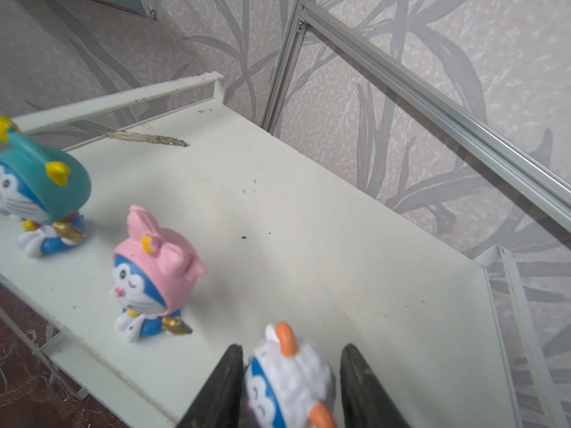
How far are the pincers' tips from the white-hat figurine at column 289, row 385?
About 2.2 cm.
